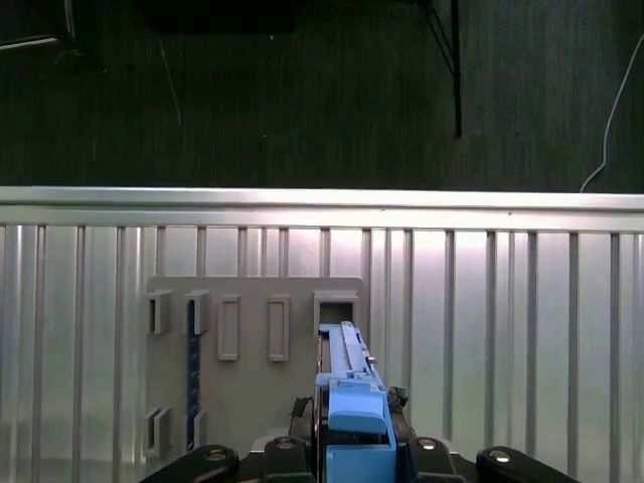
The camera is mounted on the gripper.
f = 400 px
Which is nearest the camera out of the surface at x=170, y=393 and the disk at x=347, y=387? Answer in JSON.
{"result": "disk at x=347, y=387"}
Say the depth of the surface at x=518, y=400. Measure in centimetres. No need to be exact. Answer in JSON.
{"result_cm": 38}
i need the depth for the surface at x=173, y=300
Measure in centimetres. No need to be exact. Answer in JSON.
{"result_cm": 37}
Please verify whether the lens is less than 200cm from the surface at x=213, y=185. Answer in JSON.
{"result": true}
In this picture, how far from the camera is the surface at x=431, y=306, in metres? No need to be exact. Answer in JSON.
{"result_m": 0.38}
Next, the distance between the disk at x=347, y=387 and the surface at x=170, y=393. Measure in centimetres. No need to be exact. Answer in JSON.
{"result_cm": 29}
